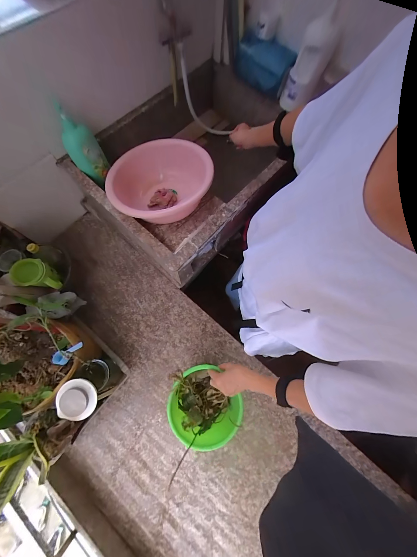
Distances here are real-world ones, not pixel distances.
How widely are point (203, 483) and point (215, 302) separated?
2.567 ft

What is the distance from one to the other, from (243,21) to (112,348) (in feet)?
4.509

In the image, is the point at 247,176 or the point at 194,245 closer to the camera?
the point at 194,245

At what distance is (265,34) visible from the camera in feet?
2.559

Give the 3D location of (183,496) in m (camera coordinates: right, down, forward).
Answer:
(-0.082, 0.698, 0.676)

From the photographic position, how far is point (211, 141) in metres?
1.030

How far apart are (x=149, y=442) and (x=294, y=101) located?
1348 mm

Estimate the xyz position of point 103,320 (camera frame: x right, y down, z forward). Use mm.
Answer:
(-413, 165, 830)

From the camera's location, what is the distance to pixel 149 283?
2.872ft

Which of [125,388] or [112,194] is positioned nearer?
[112,194]

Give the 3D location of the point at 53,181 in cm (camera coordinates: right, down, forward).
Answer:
(-56.9, -35.3, 77.0)

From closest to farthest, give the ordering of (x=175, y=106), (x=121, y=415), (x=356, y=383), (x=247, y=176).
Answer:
(x=356, y=383), (x=121, y=415), (x=175, y=106), (x=247, y=176)

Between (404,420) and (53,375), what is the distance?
77.9 centimetres

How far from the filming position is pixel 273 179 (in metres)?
0.791

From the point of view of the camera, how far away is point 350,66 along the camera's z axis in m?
0.736

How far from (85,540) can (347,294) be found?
913 mm

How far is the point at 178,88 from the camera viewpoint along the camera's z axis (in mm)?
867

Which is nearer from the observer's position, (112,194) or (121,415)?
(112,194)

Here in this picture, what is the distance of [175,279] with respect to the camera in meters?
0.836

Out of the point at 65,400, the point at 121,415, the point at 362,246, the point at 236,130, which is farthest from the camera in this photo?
the point at 121,415

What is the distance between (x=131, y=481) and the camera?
0.692m

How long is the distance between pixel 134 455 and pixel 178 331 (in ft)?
1.395

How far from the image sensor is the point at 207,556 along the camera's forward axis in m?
0.642
